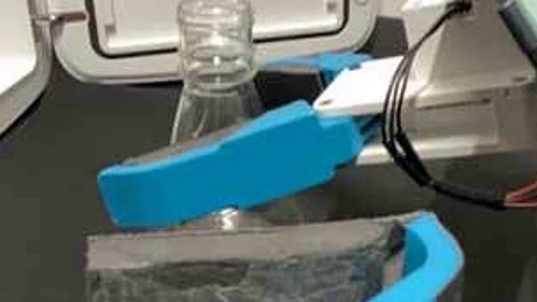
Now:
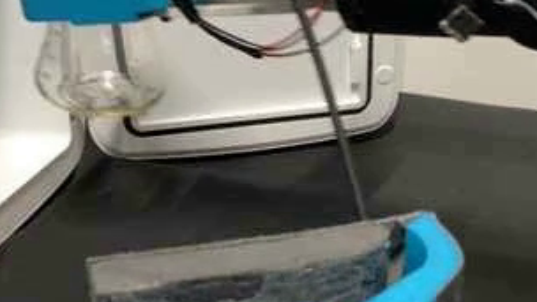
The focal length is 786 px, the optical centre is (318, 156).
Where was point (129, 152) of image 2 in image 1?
[99, 76]
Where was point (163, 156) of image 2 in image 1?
[134, 80]
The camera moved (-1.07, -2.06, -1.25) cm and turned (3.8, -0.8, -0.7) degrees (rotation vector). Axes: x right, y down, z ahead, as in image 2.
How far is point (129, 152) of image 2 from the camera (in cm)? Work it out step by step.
Same point in image 1: (99, 76)
Lens distortion: small
With the camera's turn undone = (99, 76) rotated by (-3.8, 0.8, 0.7) degrees = (112, 126)
Parallax in y = 126 - 152 = -26 px
Pixels from centre = 126 - 156 = -30 px
Depth = (focal length * move down - pixels from centre * move ahead) / parallax = (786 * (-2.06) - (-30) * (-1.25)) / (-26) = (-1619.16 - 37.5) / (-26) = -1656.66 / (-26) = 63.7 cm
